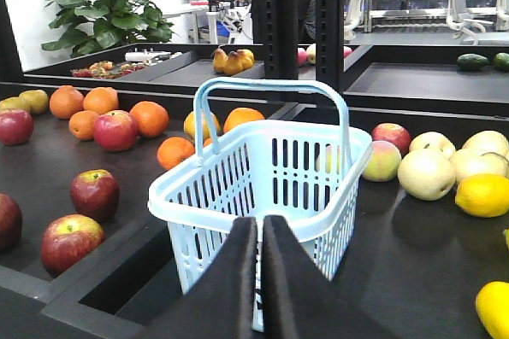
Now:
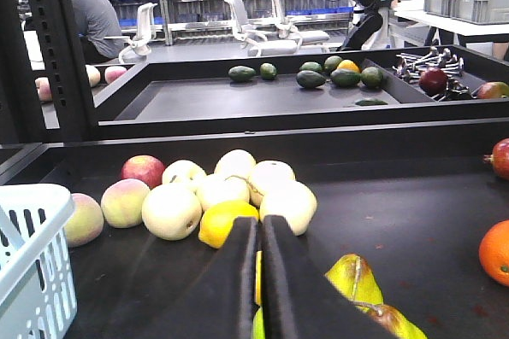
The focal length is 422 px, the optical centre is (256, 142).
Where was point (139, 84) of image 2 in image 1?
[364, 64]
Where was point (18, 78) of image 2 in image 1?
[288, 47]
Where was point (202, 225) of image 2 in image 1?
[460, 191]
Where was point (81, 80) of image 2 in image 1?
[339, 53]
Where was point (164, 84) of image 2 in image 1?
[385, 65]
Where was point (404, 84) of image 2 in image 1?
out of view
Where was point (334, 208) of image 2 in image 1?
out of view
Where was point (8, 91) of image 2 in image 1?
[280, 57]
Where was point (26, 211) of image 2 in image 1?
[326, 146]
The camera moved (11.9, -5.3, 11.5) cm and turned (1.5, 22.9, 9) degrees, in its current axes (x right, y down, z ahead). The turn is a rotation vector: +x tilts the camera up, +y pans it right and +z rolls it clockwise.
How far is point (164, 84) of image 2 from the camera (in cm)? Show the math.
Same point in image 1: (385, 65)
Lens distortion: small
With the camera's turn undone = (385, 65) rotated by (-1.5, -22.9, -9) degrees = (201, 73)
Disparity in x = 201 - 164 = 37 px
Pixels from centre = 201 - 256 = -55 px
Depth = (focal length · move right - pixels from centre · move ahead) / disparity = (422 · 11.9 - (-55) · 11.5) / 37 = (5021.8 - (-632.5)) / 37 = 5654.3 / 37 = 152.8 cm
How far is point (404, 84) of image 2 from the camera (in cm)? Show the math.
Same point in image 1: out of view, so can't triangulate
Estimated depth ≈ 119.3 cm
